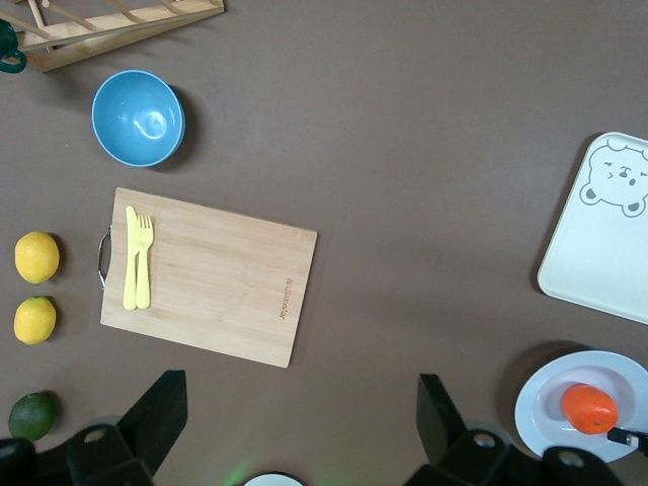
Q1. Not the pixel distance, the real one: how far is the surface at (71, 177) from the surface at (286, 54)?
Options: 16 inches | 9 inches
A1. 16 inches

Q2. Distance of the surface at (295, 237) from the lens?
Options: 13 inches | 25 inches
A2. 25 inches

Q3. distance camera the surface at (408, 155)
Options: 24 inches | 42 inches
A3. 24 inches

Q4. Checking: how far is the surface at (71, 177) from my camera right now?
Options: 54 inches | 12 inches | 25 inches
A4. 25 inches

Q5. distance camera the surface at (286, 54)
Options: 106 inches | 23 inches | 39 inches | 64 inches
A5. 23 inches

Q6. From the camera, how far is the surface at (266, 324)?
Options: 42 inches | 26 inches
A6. 26 inches

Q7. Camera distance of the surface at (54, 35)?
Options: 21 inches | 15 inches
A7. 21 inches

